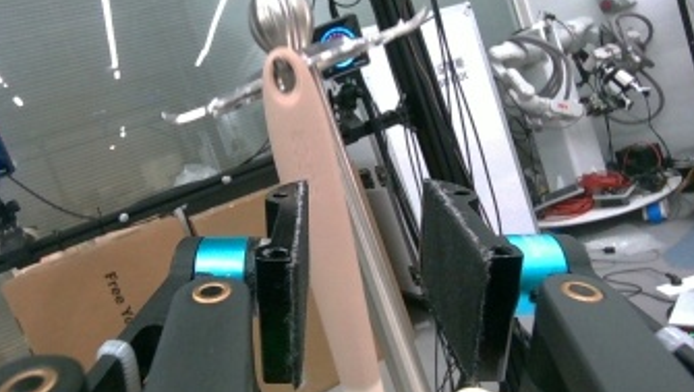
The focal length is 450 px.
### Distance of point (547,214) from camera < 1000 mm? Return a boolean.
False

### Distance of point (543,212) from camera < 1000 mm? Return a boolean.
False

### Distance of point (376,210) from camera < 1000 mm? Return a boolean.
False

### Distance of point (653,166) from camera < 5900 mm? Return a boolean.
True

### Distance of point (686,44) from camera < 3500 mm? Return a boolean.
True

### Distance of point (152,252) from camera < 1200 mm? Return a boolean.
False

